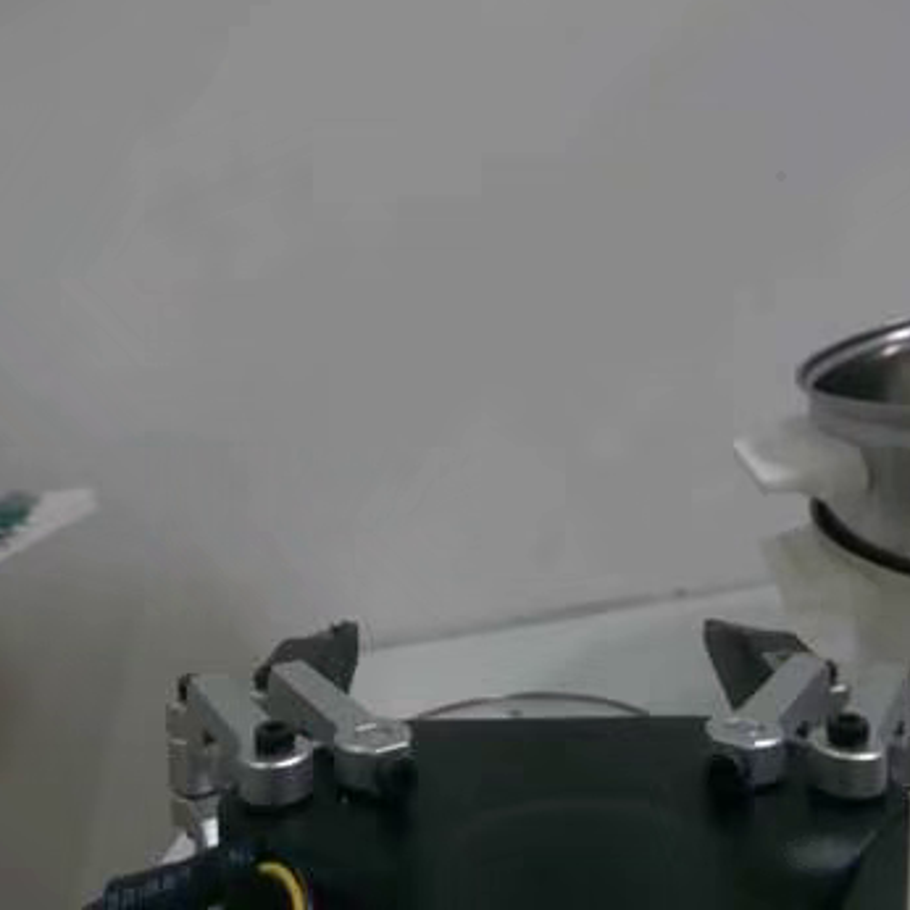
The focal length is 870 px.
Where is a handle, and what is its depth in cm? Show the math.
Position in the image: (800, 461)
Edges: (740, 457), (863, 457)
Apparent size = 863 - 740 = 123 px
Real size: about 5.8 cm
Distance = focal length * real size / apparent size = 870 * 5.8 / 123 = 41.0 cm
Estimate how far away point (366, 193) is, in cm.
69.2
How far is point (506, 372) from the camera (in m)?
0.716
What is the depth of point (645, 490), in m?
0.728
